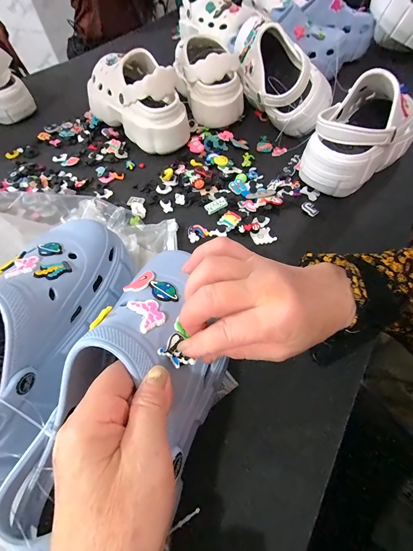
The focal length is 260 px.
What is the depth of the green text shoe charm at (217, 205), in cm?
38.8
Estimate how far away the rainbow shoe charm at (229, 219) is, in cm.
37.6
